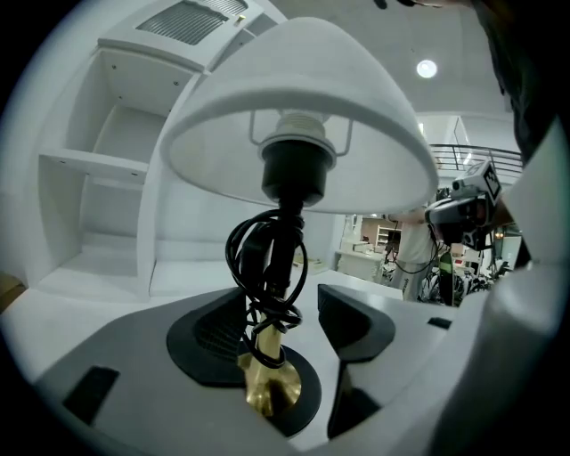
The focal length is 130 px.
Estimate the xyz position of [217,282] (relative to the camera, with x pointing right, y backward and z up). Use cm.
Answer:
(-18.4, -33.0, -15.6)

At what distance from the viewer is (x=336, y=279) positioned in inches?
21.56

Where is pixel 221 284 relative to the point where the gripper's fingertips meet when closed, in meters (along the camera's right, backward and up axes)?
(-0.180, -0.217, -0.105)

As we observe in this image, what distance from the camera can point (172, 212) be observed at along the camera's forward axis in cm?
37.3

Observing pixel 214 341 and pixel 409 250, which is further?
pixel 409 250

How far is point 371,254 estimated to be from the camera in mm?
1262

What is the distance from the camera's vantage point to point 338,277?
57.1 cm

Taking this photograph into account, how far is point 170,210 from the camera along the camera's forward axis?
368mm

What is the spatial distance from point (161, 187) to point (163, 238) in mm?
167

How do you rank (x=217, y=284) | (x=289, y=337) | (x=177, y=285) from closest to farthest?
1. (x=289, y=337)
2. (x=177, y=285)
3. (x=217, y=284)

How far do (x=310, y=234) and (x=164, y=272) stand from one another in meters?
0.68

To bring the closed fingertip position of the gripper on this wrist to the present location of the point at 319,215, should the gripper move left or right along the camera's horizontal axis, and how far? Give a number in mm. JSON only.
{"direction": "right", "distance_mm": 183}

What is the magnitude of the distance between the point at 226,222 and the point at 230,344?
1.666ft

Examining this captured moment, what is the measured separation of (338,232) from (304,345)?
1278 mm

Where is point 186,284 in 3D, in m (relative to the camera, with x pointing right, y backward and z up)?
(-0.243, -0.273, -0.145)

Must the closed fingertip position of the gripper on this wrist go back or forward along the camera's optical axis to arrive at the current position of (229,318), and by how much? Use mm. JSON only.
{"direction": "back", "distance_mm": 44}

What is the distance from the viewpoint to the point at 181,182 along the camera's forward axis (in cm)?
37.9

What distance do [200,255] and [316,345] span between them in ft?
1.48

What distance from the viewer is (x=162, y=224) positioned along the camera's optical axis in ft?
1.16

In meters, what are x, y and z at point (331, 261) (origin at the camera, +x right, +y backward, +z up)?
(0.460, -1.256, -0.347)

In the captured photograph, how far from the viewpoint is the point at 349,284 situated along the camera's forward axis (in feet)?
1.65

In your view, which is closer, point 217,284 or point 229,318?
point 229,318

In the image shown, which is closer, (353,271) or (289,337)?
(289,337)

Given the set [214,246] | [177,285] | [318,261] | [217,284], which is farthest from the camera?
[318,261]

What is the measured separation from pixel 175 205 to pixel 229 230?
0.22 m

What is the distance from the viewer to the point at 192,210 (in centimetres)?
42.2

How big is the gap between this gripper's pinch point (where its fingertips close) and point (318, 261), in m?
0.62
